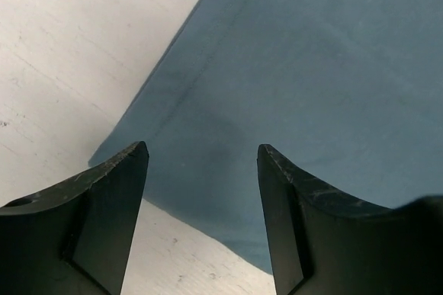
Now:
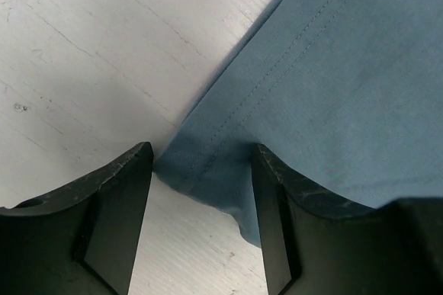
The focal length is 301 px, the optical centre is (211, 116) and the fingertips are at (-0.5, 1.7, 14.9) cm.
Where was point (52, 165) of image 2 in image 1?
[26, 168]
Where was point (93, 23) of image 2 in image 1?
[54, 56]
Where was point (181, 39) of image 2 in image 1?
[118, 62]
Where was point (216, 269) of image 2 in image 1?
[163, 255]
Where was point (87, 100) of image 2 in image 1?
[51, 114]
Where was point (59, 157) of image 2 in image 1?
[31, 162]
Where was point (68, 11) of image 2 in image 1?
[36, 49]
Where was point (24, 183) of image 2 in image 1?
[4, 185]
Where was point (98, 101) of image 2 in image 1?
[59, 114]
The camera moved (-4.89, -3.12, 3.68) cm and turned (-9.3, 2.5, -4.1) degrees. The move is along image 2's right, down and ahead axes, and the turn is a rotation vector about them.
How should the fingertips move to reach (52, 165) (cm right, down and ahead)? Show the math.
Match in image 1: (26, 168)
Lens distortion: small
Corrected for the turn = (26, 168) rotated by (9.3, -2.5, 4.1) degrees = (8, 105)
Disparity in y = 105 - 165 = -60 px
Pixels from centre = 105 - 116 = -11 px
Depth = (focal length · move down - pixels from centre · move ahead) / disparity = (301 · (-3.12) - (-11) · 3.68) / (-60) = (-939.12 - (-40.48)) / (-60) = -898.64 / (-60) = 15.0 cm
Right of the camera = (x - centre x) · depth / focal length = (52 - 211) · 15.0 / 301 = -7.9 cm
Down from the camera = (y - centre y) · depth / focal length = (165 - 116) · 15.0 / 301 = 2.4 cm
From the fingertips = (right, down, depth) - fingertips = (-7.9, 2.4, 15.0) - (-0.5, 1.7, 14.9) = (-7.4, 0.7, 0.1) cm
Would closing now pinch that exact spot? no
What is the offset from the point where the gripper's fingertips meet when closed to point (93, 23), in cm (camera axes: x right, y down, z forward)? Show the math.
Match in image 1: (54, 56)
Lens distortion: small
Corrected for the turn = (54, 56) rotated by (9.3, -2.5, 4.1) degrees = (35, -12)
Disparity in x = 35 - 93 = -58 px
Pixels from centre = 35 - 211 = -176 px
Depth = (focal length · move right - pixels from centre · move ahead) / disparity = (301 · (-4.89) - (-176) · 3.68) / (-58) = (-1471.89 - (-647.68)) / (-58) = -824.21 / (-58) = 14.2 cm
Right of the camera = (x - centre x) · depth / focal length = (93 - 211) · 14.2 / 301 = -5.6 cm
Down from the camera = (y - centre y) · depth / focal length = (23 - 116) · 14.2 / 301 = -4.4 cm
From the fingertips = (right, down, depth) - fingertips = (-5.6, -4.4, 14.2) - (-0.5, 1.7, 14.9) = (-5.1, -6.1, -0.7) cm
Would closing now pinch that exact spot? no
